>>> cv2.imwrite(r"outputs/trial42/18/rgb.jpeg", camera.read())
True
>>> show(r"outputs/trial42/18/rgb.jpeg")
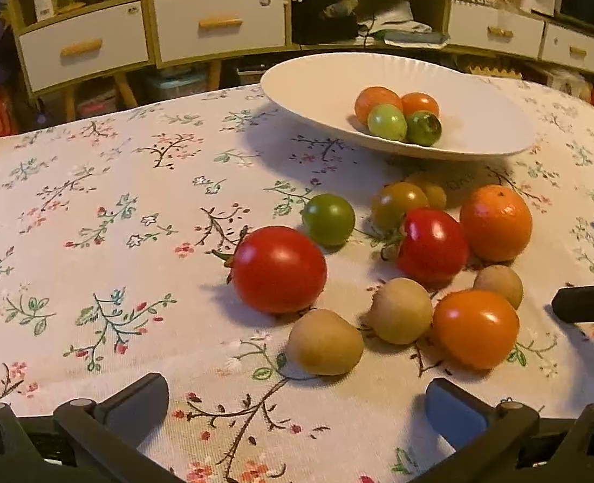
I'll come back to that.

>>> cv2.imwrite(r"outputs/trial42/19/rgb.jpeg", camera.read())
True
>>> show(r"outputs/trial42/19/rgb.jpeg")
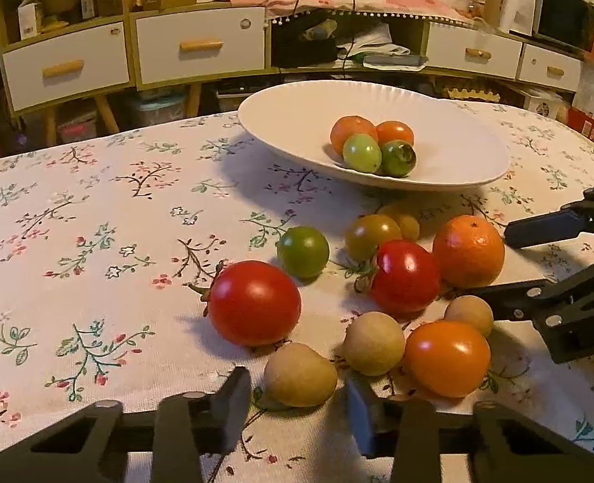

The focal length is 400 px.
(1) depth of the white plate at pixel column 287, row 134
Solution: About 12.0 inches
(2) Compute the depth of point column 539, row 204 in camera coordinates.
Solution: About 11.3 inches
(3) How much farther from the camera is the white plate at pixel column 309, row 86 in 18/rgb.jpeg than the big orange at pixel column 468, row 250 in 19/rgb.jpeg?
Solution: 4.9 inches
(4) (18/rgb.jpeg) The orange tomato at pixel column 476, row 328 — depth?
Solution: About 5.6 inches
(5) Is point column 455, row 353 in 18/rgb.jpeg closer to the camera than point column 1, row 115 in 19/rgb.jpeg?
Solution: Yes
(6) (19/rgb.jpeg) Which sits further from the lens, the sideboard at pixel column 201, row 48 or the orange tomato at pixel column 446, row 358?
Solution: The sideboard
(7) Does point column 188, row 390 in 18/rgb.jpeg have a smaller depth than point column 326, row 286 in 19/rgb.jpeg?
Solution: Yes
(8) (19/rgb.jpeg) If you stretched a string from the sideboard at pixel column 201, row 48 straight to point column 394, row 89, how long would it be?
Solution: About 32.6 inches
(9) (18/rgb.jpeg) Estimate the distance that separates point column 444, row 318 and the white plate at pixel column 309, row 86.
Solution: About 9.2 inches
